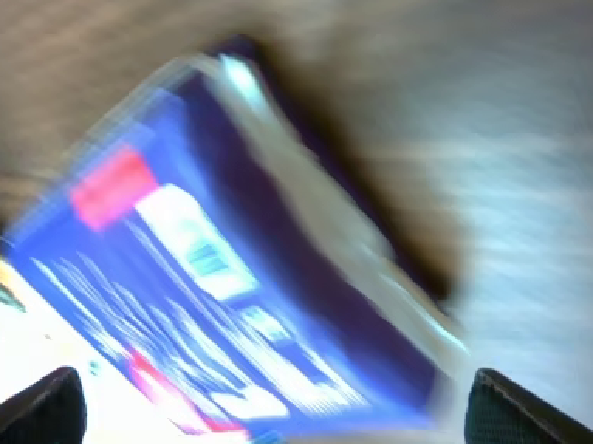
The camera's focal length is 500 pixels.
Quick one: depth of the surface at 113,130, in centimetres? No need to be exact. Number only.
20
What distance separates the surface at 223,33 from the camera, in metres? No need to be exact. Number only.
0.16
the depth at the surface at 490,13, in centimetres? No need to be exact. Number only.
13
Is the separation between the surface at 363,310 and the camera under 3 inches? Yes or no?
No
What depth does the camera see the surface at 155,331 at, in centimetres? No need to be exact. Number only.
18
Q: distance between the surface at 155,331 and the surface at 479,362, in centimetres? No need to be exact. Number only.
13
